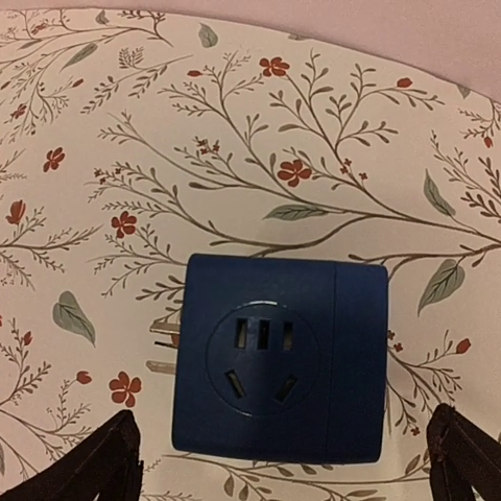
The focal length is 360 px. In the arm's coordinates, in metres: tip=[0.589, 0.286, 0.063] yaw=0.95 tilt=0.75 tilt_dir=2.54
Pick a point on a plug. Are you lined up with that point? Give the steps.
Plug: pixel (281, 376)
Going straight down, the gripper lands at: (283, 431)
Error right in the image ~ 0.000 m
Error up in the image ~ 0.017 m
Image right, in the arm's axes = (cos(yaw), sin(yaw)) = (cos(0.95), sin(0.95)) = (0.582, 0.813)
Image up, in the arm's axes = (-sin(yaw), cos(yaw)) = (-0.813, 0.582)
Move = error right * image right + error up * image up = 0.000 * (0.582, 0.813) + 0.017 * (-0.813, 0.582) = (-0.014, 0.010) m
Goal = tip + move = (0.589, 0.286) + (-0.014, 0.010) = (0.575, 0.296) m
Distance to move = sqrt((-0.014)**2 + 0.010**2) = 0.017 m
Lined up (within 0.02 m)? 0.017 < 0.02, so yes
